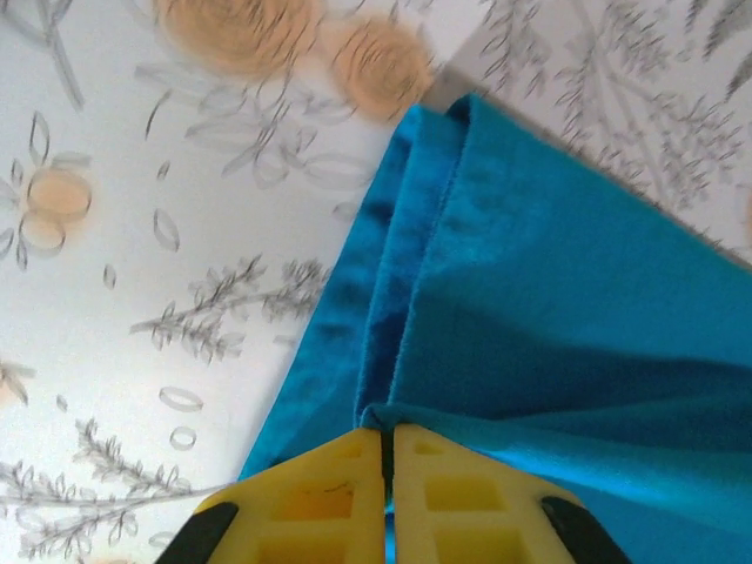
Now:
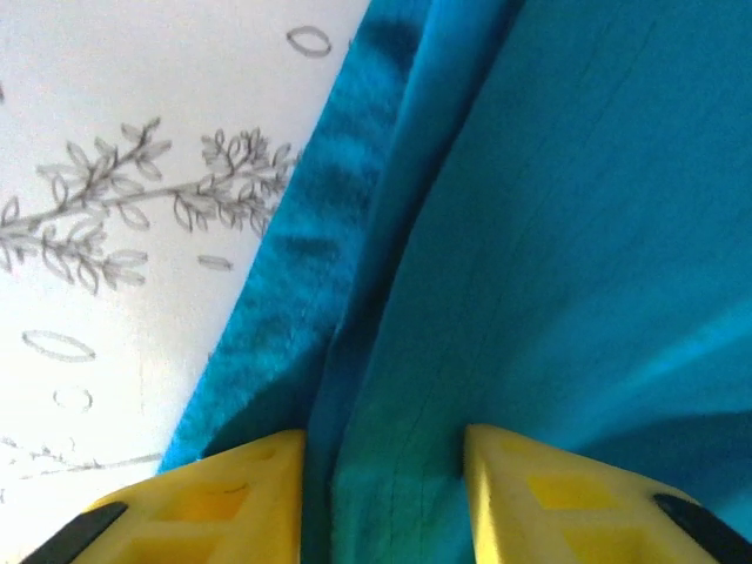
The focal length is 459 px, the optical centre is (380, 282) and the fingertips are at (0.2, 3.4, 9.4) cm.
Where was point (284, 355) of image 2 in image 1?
[319, 404]
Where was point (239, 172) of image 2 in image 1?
[303, 284]
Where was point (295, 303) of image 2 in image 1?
[327, 367]
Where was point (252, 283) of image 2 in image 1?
[300, 354]
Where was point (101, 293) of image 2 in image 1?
[213, 362]
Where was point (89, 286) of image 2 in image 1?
[206, 357]
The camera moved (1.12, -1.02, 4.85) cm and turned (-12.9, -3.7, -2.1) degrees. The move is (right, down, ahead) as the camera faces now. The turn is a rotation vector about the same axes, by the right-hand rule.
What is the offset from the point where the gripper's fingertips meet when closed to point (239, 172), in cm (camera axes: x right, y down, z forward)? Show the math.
In image 1: (303, 284)
Lens distortion: small
With the camera's turn undone = (303, 284) rotated by (12.9, 3.7, 2.1) degrees = (334, 177)
Shift in x = 334 - 239 = 95 px
Pixels from centre = 334 - 380 = -46 px
Depth = (focal length * move right - pixels from centre * move ahead) / shift = (459 * 1.12 - (-46) * 4.85) / 95 = (514.08 - (-223.1)) / 95 = 737.18 / 95 = 7.8 cm
Right of the camera = (x - centre x) * depth / focal length = (239 - 380) * 7.8 / 459 = -2.4 cm
Down from the camera = (y - centre y) * depth / focal length = (172 - 282) * 7.8 / 459 = -1.9 cm
Offset = (right, down, depth) - fingertips = (-2.4, -1.9, 7.8) - (0.2, 3.4, 9.4) = (-2.6, -5.3, -1.6) cm
Is that point where the fingertips would close? no
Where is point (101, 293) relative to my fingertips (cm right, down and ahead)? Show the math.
In image 1: (213, 362)
Lens distortion: small
With the camera's turn undone = (213, 362) rotated by (12.9, 3.7, 2.1) degrees = (247, 252)
Shift in x = 247 - 101 = 146 px
Pixels from centre = 247 - 380 = -133 px
Depth = (focal length * move right - pixels from centre * move ahead) / shift = (459 * 1.12 - (-133) * 4.85) / 146 = (514.08 - (-645.05)) / 146 = 1159.13 / 146 = 7.9 cm
Right of the camera = (x - centre x) * depth / focal length = (101 - 380) * 7.9 / 459 = -4.8 cm
Down from the camera = (y - centre y) * depth / focal length = (293 - 282) * 7.9 / 459 = 0.2 cm
Offset = (right, down, depth) - fingertips = (-4.8, 0.2, 7.9) - (0.2, 3.4, 9.4) = (-5.0, -3.2, -1.5) cm
Is that point where the fingertips would close? no
